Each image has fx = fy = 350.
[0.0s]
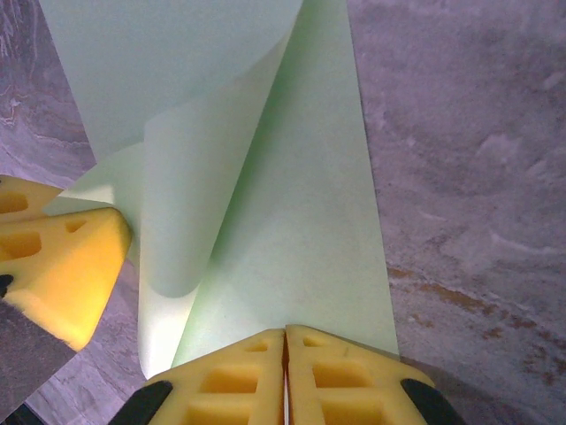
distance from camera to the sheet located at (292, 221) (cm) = 8.1
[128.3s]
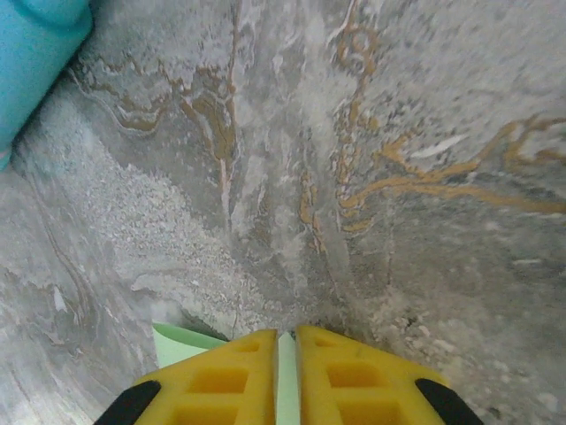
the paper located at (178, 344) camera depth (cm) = 12.7
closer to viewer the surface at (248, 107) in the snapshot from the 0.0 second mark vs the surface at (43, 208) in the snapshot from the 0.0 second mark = surface at (248, 107) in the snapshot from the 0.0 second mark
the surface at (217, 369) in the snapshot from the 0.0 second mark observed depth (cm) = 7.0
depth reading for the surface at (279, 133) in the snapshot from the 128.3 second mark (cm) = 9.3
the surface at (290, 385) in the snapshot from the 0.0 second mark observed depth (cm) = 6.3
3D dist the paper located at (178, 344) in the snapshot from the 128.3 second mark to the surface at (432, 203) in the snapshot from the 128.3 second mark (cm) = 10.3
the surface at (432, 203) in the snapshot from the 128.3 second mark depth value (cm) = 7.0
